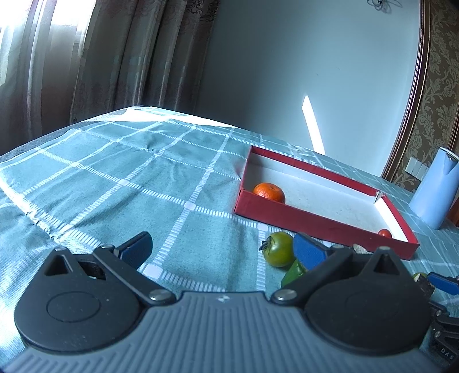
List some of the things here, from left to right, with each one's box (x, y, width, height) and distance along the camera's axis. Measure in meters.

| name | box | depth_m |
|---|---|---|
| patterned curtain | [70, 0, 150, 123] | 0.828 |
| red shallow box | [234, 146, 185, 114] | 0.333 |
| green tomato | [259, 231, 36, 36] | 0.184 |
| green pepper | [281, 259, 26, 28] | 0.160 |
| small red tomato | [378, 229, 14, 9] | 0.257 |

